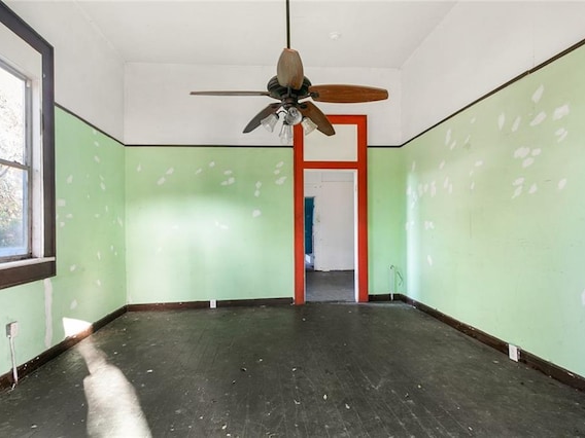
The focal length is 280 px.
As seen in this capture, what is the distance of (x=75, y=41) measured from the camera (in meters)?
3.02

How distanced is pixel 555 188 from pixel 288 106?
2.19 m

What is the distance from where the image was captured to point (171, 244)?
4.22 m

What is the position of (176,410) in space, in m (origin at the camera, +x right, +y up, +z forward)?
(-0.80, -1.32, 1.91)

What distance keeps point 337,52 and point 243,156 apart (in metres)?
2.04

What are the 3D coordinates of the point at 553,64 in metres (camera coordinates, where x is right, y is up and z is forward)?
(2.04, 1.22, 2.32)

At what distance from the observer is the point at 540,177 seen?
2.42 m

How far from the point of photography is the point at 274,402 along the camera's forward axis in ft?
6.64

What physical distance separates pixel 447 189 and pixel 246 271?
299 centimetres

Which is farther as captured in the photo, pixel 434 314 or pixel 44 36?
pixel 434 314

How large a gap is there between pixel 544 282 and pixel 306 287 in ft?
12.6

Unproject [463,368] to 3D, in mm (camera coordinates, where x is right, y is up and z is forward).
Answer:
(1493, -1312, 2550)

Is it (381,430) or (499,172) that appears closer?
(381,430)

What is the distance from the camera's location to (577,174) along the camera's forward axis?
7.08 ft

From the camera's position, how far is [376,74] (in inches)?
184

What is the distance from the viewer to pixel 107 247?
3.64 meters

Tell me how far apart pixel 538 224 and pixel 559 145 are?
2.09 ft

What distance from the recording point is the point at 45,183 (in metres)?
2.52

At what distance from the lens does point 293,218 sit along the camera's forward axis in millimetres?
4474

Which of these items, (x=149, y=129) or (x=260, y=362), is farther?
(x=149, y=129)

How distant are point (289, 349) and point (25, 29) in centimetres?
379

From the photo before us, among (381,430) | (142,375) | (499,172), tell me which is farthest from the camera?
(499,172)

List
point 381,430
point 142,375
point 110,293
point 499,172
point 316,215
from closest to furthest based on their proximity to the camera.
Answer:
1. point 381,430
2. point 142,375
3. point 499,172
4. point 110,293
5. point 316,215
